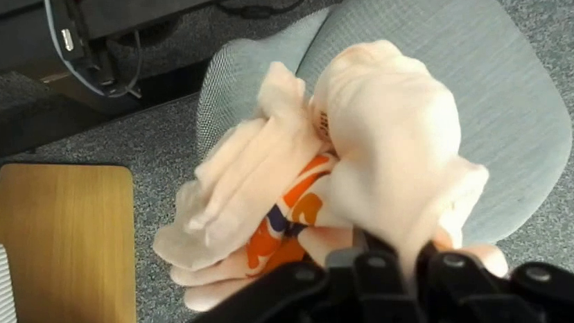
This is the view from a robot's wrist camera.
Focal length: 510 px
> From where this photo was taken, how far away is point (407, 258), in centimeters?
13.9 cm
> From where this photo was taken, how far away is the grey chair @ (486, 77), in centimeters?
80.4 cm
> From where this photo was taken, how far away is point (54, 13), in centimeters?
45.1 cm
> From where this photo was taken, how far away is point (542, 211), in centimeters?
129.9 cm
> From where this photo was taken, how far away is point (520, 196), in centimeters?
80.5 cm
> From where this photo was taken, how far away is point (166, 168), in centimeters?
124.9 cm
